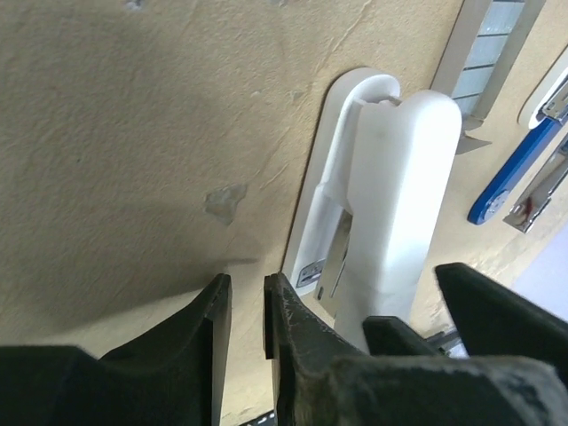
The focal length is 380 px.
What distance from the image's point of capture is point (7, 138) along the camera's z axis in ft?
0.254

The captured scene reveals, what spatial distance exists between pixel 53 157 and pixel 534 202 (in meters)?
0.307

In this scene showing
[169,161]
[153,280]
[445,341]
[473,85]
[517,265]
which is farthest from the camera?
[517,265]

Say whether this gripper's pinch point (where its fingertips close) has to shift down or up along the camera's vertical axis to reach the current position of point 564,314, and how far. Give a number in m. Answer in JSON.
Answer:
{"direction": "down", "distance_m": 0.153}

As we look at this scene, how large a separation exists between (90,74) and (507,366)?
8.9cm

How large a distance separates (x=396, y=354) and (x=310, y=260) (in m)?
0.065

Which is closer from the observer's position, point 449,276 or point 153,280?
point 153,280

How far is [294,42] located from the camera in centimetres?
10.9

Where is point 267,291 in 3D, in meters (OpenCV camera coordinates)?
(-0.006, 0.029, 0.142)

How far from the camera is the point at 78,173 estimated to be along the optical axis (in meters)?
0.091

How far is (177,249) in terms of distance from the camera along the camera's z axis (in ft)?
0.419

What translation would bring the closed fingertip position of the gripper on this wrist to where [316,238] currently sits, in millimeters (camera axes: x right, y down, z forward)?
(26, -16, 16)

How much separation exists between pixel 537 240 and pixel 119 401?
0.701 metres

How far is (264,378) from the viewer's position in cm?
24.1

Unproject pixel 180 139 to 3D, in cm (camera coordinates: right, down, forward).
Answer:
(-2.8, -2.0, 10.4)

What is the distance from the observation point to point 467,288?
0.477 feet

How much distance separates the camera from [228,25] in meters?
0.094

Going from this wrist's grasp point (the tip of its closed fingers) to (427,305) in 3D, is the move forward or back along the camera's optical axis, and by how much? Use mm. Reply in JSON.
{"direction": "forward", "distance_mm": 252}

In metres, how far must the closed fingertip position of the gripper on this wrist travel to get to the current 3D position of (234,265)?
0.011

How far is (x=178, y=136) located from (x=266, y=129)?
0.030 metres

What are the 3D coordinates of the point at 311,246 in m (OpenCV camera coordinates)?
(0.012, 0.014, 0.165)

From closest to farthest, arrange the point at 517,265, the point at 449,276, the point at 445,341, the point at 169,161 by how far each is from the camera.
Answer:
the point at 169,161, the point at 449,276, the point at 445,341, the point at 517,265

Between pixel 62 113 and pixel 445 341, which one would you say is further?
pixel 445 341

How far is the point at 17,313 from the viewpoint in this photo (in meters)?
0.103

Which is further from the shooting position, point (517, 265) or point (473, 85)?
point (517, 265)

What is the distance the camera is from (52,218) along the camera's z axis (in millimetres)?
93

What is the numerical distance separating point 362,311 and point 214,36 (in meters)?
0.102
